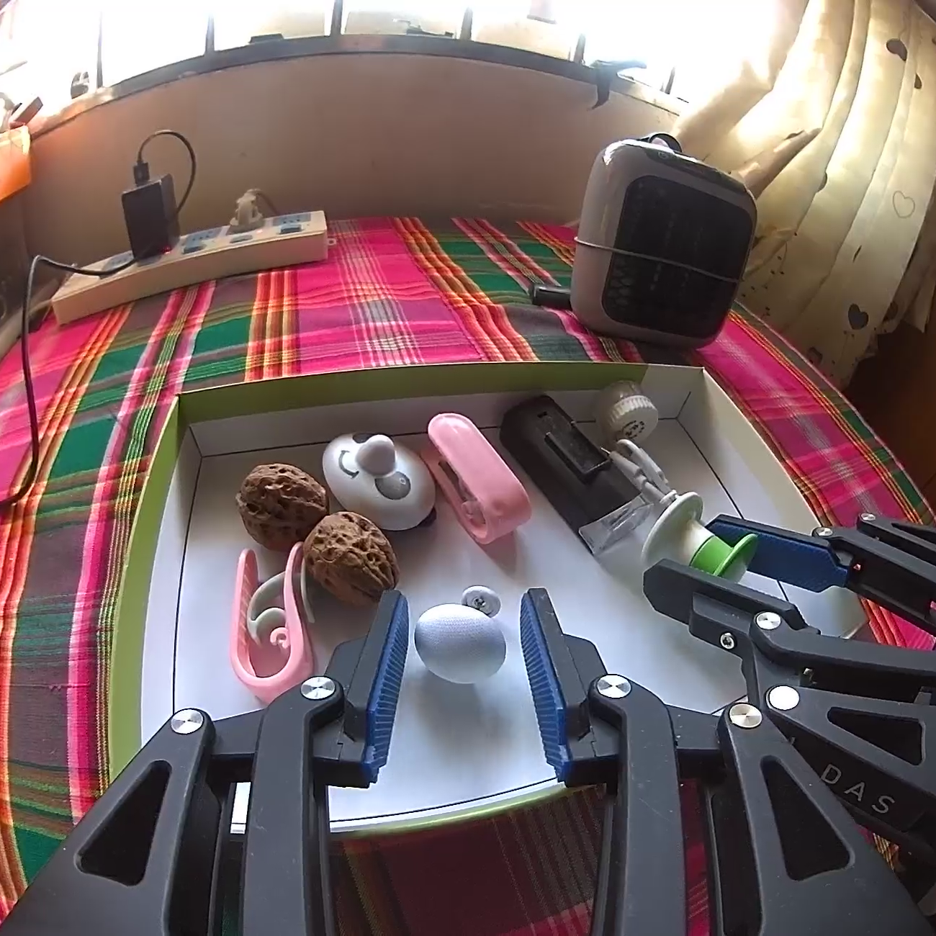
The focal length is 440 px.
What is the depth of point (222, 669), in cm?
11.5
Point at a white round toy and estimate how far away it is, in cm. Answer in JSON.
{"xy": [381, 482], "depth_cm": 14.3}
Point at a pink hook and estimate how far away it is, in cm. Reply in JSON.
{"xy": [265, 627], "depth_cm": 11.3}
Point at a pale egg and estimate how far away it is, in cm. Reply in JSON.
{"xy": [459, 643], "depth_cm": 10.8}
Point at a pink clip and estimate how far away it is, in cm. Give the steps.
Position in the image: (477, 480)
Opposite edges: (429, 421), (512, 532)
Apparent span = √((512 - 429)² + (532 - 421)²) = 139 px
Physical span ≈ 4.8 cm
Depth = focal length × physical span / apparent span = 440 × 4.8 / 139 = 15.2 cm
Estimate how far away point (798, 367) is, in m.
0.318
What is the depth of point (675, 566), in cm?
12.5
